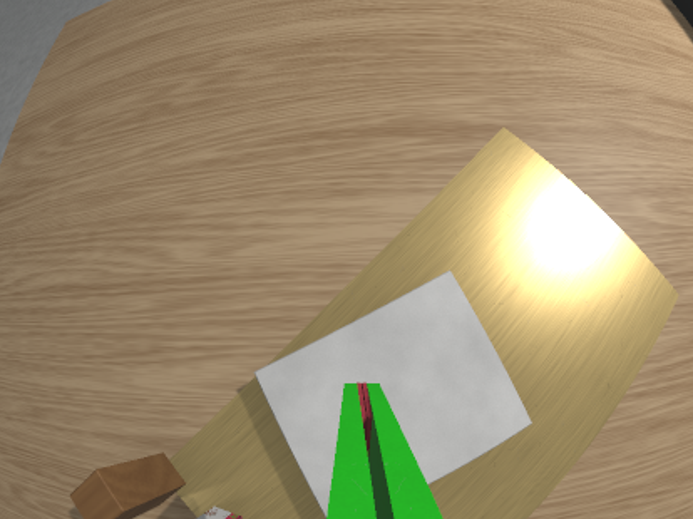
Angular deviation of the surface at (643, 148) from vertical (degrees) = 90
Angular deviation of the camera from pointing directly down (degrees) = 19
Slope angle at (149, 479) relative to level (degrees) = 90
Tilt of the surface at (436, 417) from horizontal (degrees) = 0
